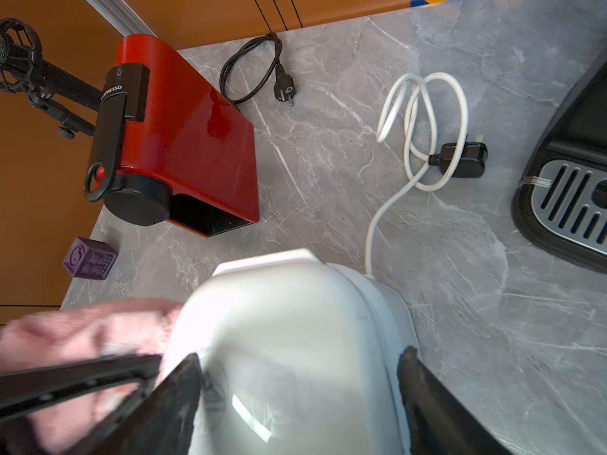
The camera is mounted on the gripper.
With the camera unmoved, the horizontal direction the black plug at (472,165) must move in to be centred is left.
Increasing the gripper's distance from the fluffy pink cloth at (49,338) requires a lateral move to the right.
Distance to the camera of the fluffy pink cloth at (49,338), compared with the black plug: closer.
